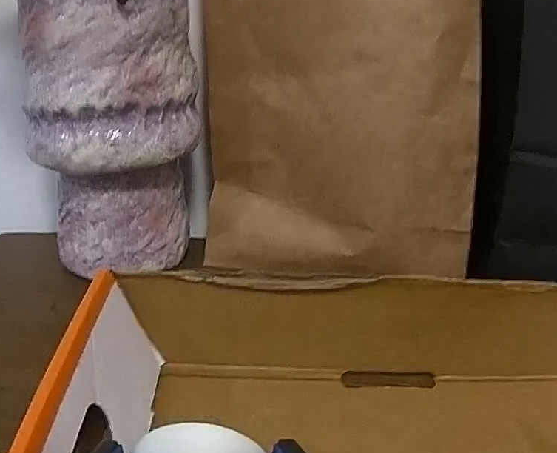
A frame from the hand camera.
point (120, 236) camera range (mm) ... 389
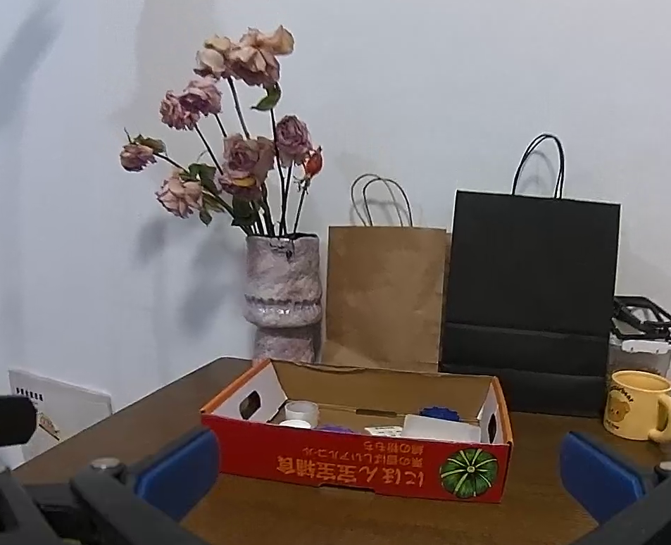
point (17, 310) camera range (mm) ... 1228
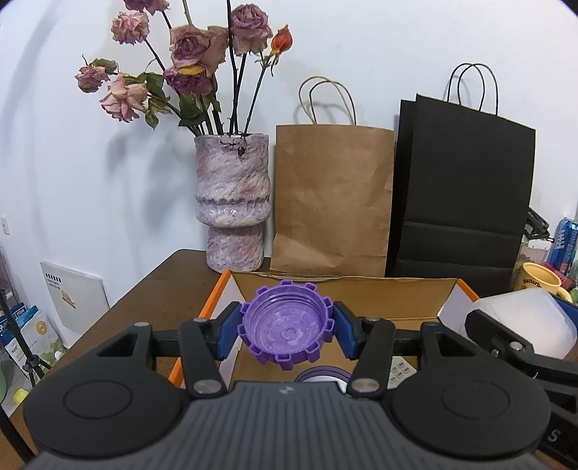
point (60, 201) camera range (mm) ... 614
